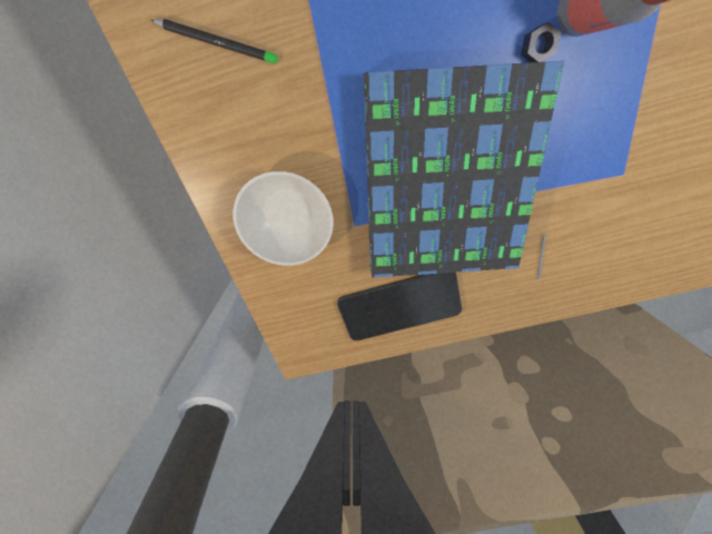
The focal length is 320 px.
The z-distance from the camera to the pen located at x=216, y=40 is 27.5 centimeters.
The phone located at x=401, y=305 appears at a camera distance of 41.6 centimeters.
The range from the camera to the bowl located at x=283, y=218 is 35.8 centimeters.
Pixel x=704, y=495 appears at a camera distance of 131.4 centimeters.
Judging by eye, the nut located at x=550, y=42 is 28.4 centimeters from the camera.
Pixel x=43, y=292 appears at a camera distance of 40.0 centimeters.
The box located at x=454, y=164 sits 30.9 centimeters from the camera.
The distance between the lens and pixel x=592, y=314 is 78.6 centimeters.
